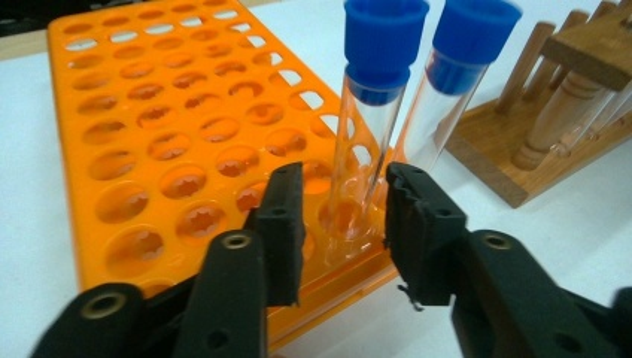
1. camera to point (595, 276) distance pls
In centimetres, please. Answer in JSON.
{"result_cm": 15.7}
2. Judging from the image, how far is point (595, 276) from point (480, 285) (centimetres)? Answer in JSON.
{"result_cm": 14.5}
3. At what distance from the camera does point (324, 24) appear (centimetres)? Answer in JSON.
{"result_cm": 32.4}
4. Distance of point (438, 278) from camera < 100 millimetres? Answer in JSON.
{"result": true}
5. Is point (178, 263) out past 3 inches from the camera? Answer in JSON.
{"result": true}
